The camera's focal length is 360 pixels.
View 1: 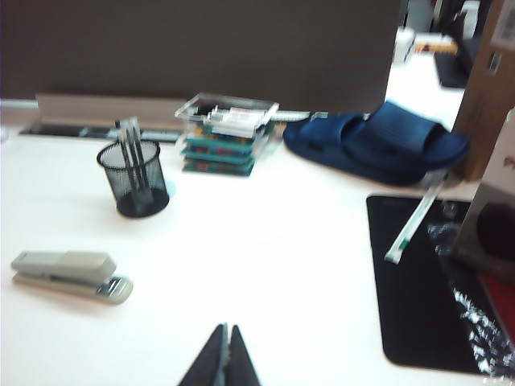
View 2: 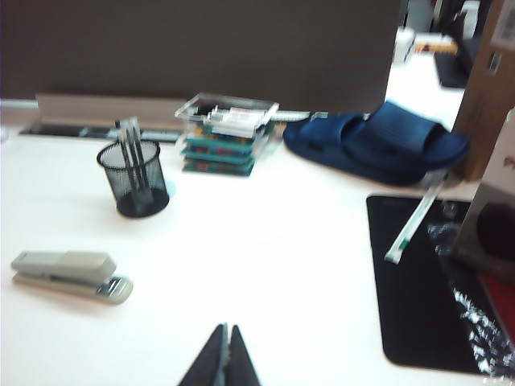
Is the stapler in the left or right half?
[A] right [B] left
B
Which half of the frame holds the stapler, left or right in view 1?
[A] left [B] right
A
